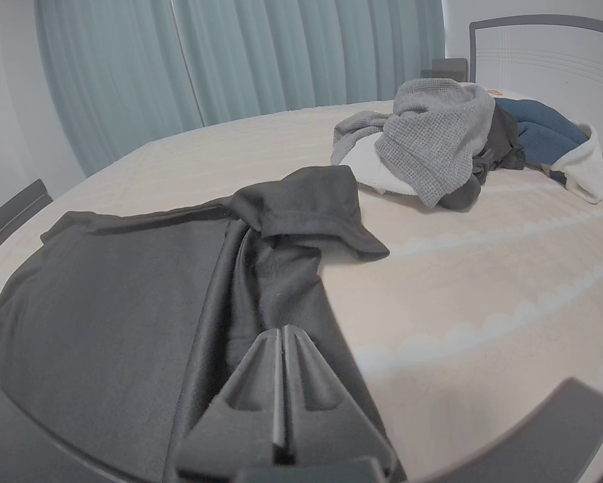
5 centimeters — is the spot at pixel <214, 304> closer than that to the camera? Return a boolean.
false
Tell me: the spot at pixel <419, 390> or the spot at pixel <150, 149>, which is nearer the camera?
the spot at pixel <419, 390>
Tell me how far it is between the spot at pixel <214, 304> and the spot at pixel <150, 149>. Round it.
100 centimeters
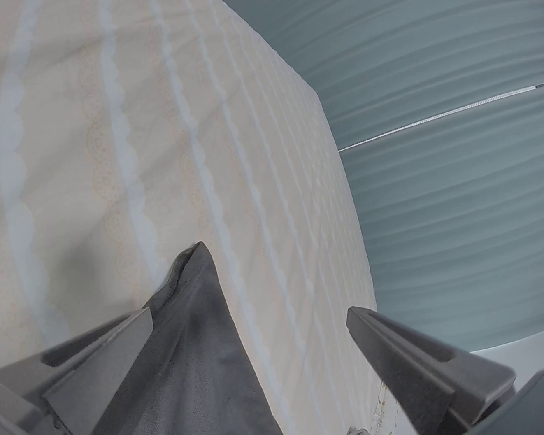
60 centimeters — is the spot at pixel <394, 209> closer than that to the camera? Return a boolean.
false
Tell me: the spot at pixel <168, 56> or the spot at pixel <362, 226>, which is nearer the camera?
the spot at pixel <168, 56>
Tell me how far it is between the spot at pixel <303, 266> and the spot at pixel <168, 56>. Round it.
34 centimeters
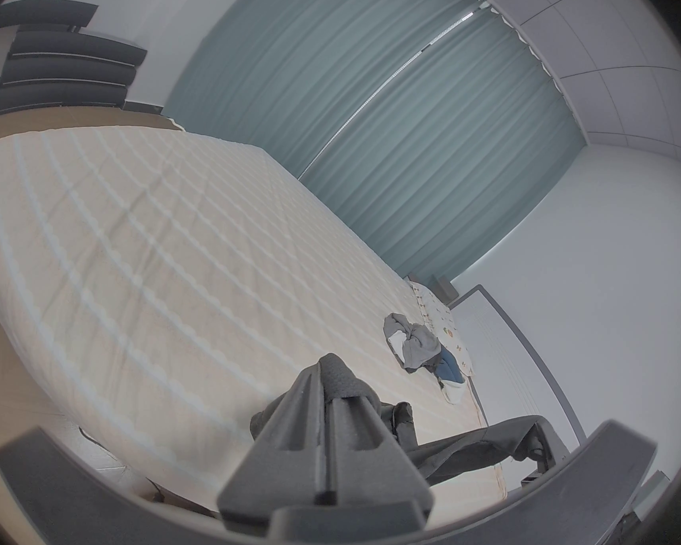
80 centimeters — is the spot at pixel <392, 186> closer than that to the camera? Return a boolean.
false
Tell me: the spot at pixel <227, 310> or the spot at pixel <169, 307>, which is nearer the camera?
the spot at pixel <169, 307>
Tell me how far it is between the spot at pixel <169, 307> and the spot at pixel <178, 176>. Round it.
39 centimeters
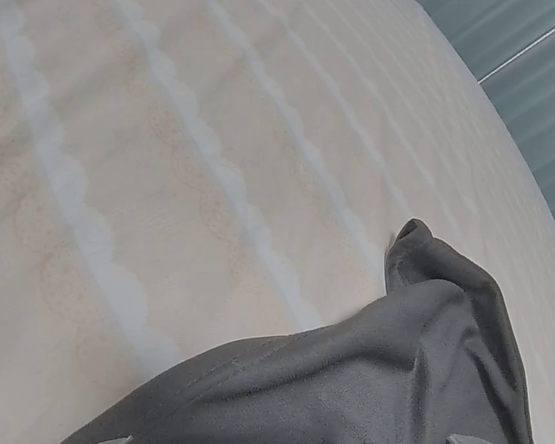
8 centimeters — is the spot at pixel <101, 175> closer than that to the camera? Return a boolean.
false
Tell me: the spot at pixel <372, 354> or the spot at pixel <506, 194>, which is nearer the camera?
the spot at pixel <372, 354>
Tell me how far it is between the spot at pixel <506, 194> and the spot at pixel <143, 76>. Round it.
59 centimeters
